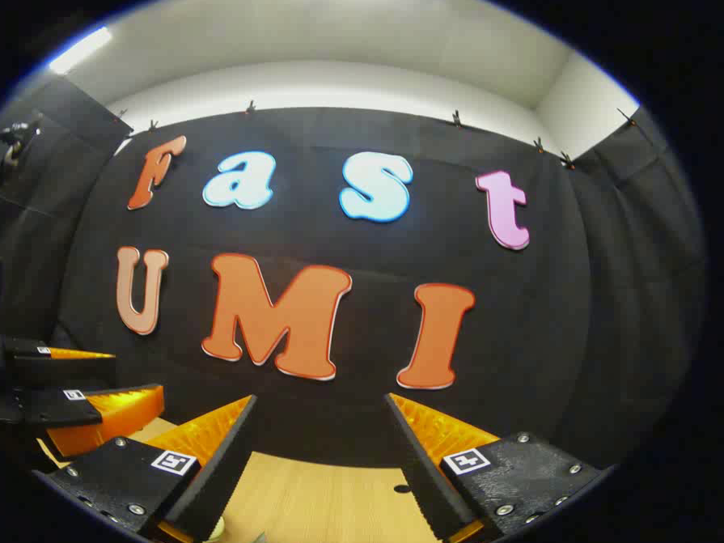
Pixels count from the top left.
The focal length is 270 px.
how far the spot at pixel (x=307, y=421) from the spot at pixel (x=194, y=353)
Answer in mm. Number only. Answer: 334
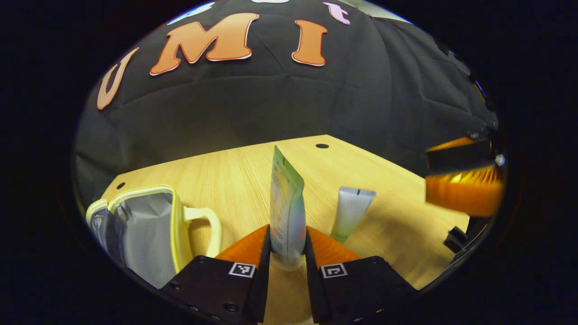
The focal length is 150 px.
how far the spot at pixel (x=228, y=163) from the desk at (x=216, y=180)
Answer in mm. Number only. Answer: 67
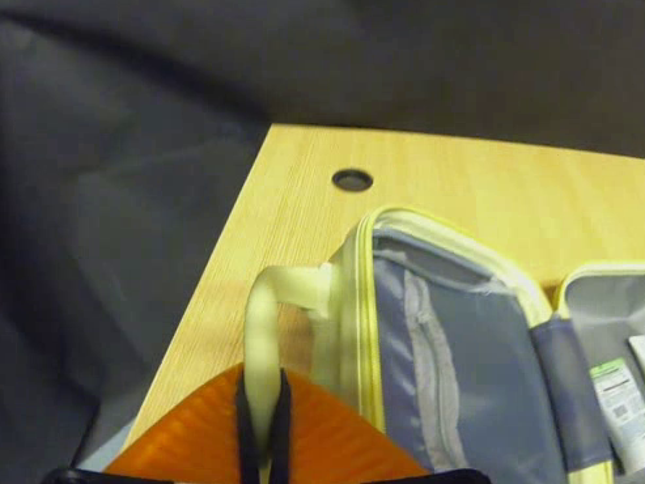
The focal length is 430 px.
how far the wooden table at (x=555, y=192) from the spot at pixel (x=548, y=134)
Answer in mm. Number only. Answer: 118
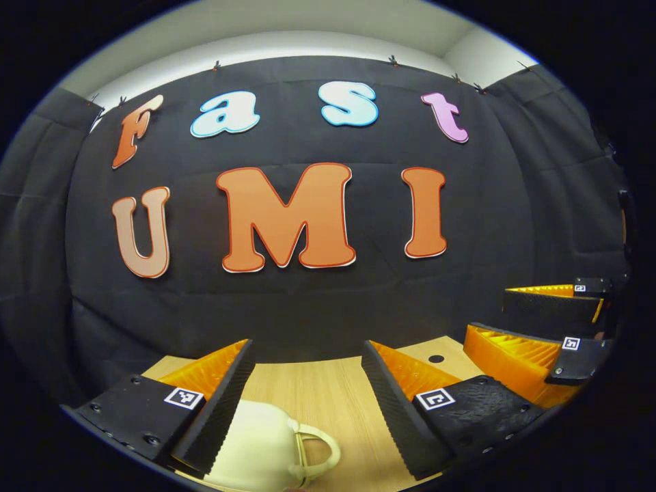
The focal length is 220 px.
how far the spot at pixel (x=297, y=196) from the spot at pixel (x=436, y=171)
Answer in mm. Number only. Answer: 451
